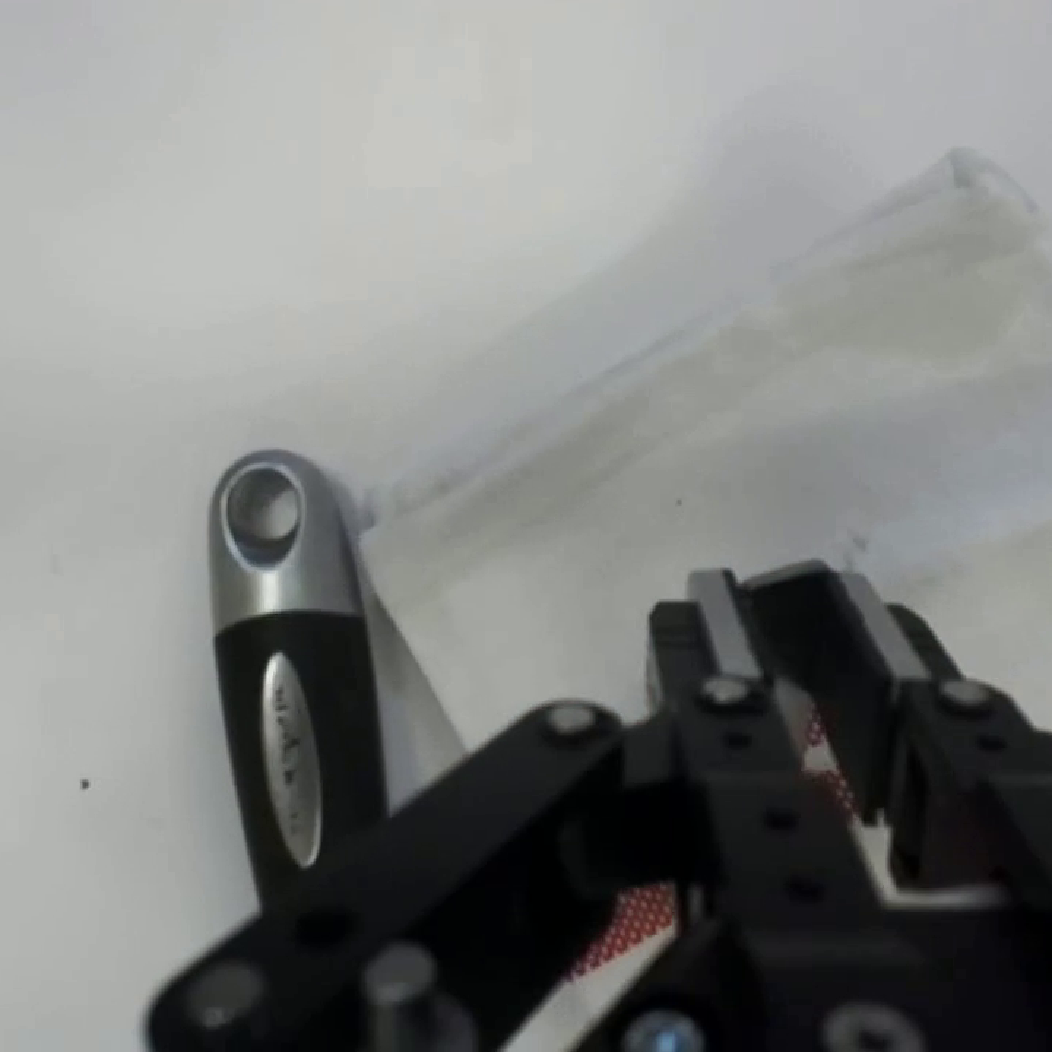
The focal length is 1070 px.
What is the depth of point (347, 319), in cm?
21.7
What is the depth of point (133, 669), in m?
0.218
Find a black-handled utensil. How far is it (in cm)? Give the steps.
Location: (282, 572)
Edge pixels: (220, 683), (370, 663)
Size in the image = √((370 - 220)² + (683 - 663)²) = 151 px
Physical size ≈ 2.7 cm
Distance from the camera = focal length · physical size / size in the image = 1070 · 2.7 / 151 = 19.1 cm
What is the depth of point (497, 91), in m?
0.216
